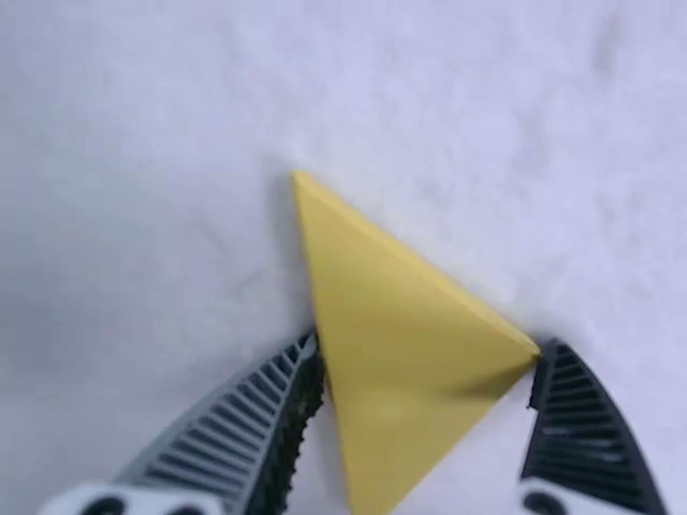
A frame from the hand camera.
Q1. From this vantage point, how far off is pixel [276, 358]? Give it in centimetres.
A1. 11.2 centimetres

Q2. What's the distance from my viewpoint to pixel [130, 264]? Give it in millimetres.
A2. 110 millimetres

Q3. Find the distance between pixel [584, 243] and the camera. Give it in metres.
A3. 0.106 metres

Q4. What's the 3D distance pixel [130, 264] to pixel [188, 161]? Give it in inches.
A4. 1.1 inches

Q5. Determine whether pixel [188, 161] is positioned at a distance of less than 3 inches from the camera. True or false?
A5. False

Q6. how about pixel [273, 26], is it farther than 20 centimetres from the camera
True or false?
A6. False

